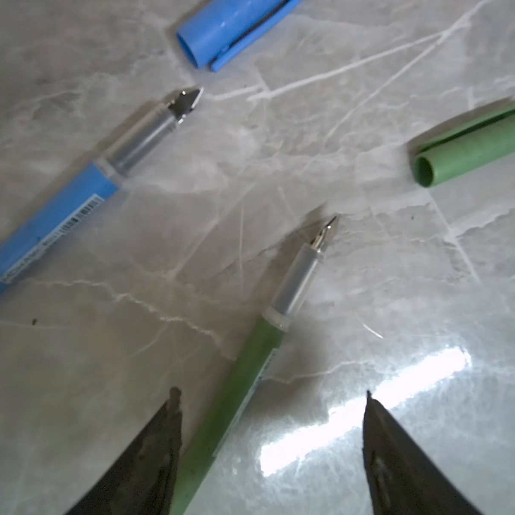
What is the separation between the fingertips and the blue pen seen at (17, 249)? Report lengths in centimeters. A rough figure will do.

10

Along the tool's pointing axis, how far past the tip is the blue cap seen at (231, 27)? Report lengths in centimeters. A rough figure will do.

6

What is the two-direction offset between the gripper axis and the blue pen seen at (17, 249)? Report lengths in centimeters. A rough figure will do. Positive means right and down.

[-9, -5]

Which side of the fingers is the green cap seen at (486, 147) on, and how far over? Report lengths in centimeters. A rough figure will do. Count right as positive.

8

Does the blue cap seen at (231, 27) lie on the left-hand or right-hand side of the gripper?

left

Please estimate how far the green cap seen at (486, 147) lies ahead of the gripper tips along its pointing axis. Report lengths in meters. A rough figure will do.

0.05

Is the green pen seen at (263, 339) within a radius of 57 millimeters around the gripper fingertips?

yes

